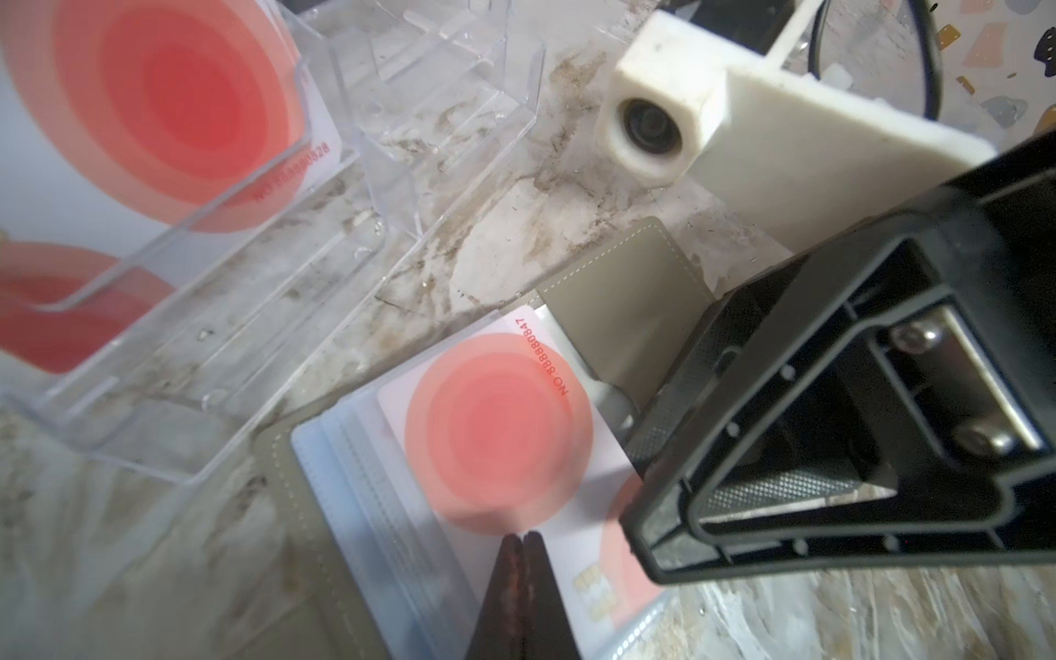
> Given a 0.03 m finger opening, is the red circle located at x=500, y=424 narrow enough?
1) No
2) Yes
1
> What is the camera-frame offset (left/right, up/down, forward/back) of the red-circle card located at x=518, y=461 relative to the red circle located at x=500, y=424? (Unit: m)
Right 0.005 m / down 0.009 m / back 0.002 m
